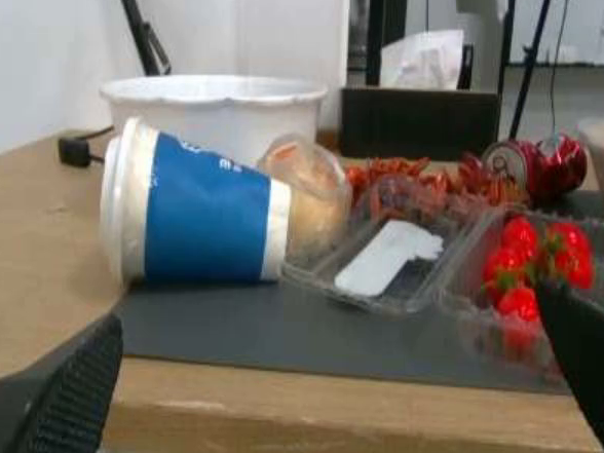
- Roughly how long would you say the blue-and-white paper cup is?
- 119 mm
